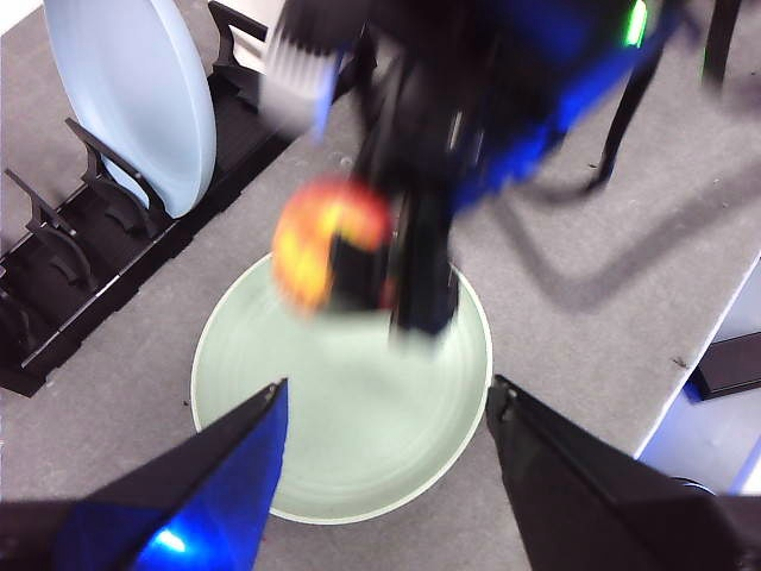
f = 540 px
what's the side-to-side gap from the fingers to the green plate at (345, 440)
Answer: Left 3 cm
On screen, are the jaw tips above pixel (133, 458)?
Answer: Yes
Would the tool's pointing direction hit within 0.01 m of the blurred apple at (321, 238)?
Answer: No
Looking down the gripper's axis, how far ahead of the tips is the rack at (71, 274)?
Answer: 30 cm
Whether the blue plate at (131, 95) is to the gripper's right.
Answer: No
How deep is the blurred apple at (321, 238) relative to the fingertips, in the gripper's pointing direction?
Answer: 9 cm
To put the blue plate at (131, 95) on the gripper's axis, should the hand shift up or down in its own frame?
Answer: Up
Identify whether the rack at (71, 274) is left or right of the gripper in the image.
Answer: Left
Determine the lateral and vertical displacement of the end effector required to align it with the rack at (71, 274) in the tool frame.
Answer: Left 25 cm and down 7 cm
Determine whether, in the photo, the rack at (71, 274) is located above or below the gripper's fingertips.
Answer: Above
